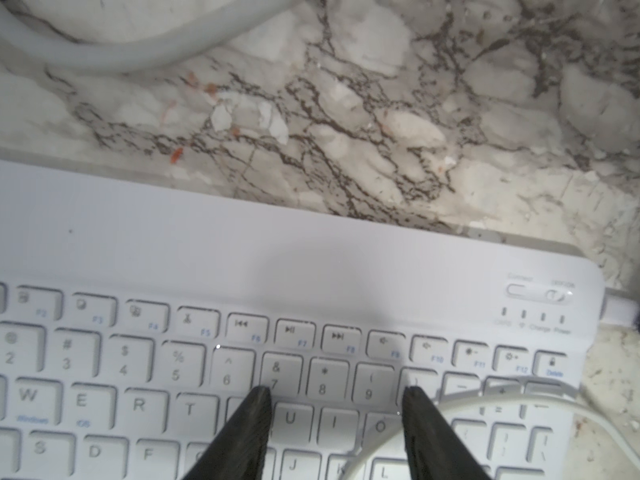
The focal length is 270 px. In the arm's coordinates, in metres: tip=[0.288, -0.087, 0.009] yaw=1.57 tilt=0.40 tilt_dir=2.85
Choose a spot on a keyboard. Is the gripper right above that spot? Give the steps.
Keyboard: pixel (134, 301)
Where the gripper would land: (334, 396)
Error right in the picture ≈ -0.064 m
Error up in the picture ≈ 0.035 m
Picture right, in the arm's axes = (cos(yaw), sin(yaw)) = (cos(1.57), sin(1.57)) = (0.001, 1.000)
Picture up, in the arm's axes = (-sin(yaw), cos(yaw)) = (-1.000, 0.001)
Move = error right × picture right + error up × picture up = -0.064 × (0.001, 1.000) + 0.035 × (-1.000, 0.001) = (-0.035, -0.064) m
New position = tip + move = (0.288, -0.087) + (-0.035, -0.064) = (0.253, -0.151) m
Distance to move = √((-0.035)² + (-0.064)²) = 0.073 m
Lined up (within 0.02 m)? 0.073 ≥ 0.02, so no
